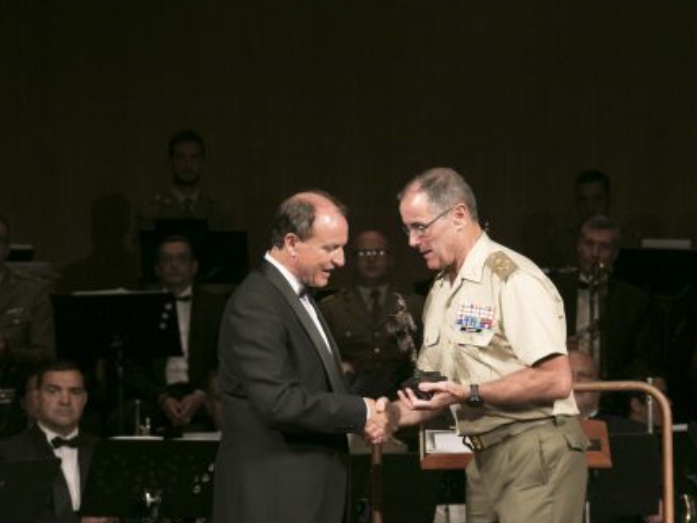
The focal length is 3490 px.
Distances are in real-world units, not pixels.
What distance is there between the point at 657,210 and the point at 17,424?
26.0 feet

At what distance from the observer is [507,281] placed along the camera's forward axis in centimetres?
1144

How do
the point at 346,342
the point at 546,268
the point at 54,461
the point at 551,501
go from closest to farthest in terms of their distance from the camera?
the point at 551,501 < the point at 54,461 < the point at 346,342 < the point at 546,268

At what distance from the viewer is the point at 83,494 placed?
1399cm

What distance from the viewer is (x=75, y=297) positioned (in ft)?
60.7

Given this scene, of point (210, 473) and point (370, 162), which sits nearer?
point (210, 473)

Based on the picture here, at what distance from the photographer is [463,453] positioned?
1245cm

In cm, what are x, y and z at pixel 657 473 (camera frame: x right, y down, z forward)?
(125, 86, 1417)

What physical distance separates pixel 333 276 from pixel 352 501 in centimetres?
1081

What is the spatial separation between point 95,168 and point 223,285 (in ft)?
14.1

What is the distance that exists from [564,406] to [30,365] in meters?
8.94

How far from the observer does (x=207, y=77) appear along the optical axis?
25.7 metres

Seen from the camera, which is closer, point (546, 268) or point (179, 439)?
point (179, 439)

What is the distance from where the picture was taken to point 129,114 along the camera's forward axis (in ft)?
84.2

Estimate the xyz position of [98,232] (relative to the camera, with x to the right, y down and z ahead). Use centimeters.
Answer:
(-183, -21, 2562)

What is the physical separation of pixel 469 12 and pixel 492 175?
1203mm

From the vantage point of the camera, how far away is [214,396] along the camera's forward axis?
1929 cm

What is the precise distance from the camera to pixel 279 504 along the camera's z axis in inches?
443

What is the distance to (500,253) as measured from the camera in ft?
38.2

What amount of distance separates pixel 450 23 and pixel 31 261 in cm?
480

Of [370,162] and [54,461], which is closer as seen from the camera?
[54,461]

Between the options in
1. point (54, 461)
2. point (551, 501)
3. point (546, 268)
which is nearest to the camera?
point (551, 501)

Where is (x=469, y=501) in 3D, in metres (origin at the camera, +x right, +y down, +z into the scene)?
(0.41, 0.81, 11.75)
